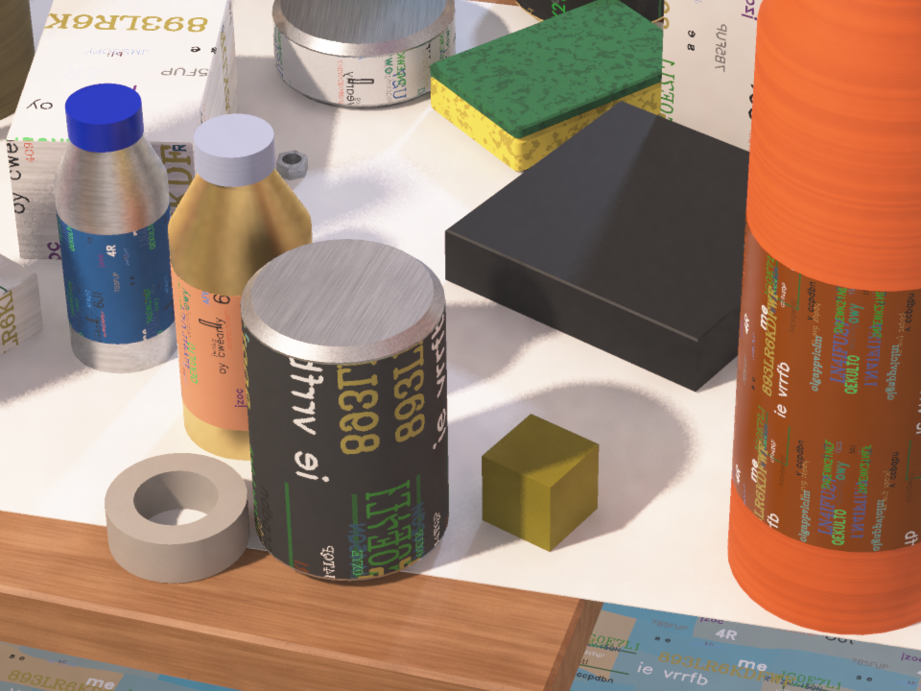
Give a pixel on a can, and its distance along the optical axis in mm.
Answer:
(362, 48), 1366 mm

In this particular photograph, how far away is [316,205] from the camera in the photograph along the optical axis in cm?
132.5

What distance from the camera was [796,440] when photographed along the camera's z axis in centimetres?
105.6

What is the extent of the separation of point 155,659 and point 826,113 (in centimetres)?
33.7

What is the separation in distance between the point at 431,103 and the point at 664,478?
28.1 cm

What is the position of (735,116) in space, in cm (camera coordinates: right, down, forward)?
(12.0, -10.0, 131.7)

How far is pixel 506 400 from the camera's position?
1.213 m

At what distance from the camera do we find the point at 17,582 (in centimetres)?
112.9

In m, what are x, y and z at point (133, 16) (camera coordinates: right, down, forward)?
(-0.145, -0.145, 1.335)

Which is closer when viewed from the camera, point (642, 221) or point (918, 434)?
point (918, 434)

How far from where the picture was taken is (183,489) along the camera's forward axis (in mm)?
1155

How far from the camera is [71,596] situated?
1.122 m

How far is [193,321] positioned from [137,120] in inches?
3.36

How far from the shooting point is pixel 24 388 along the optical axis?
1223 mm

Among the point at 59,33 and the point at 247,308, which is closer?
the point at 247,308

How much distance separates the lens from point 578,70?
4.482 feet

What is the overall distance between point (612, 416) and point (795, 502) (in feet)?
0.483

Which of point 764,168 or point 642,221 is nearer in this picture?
point 764,168

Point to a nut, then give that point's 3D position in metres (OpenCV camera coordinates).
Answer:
(292,164), at (-0.075, -0.080, 1.339)
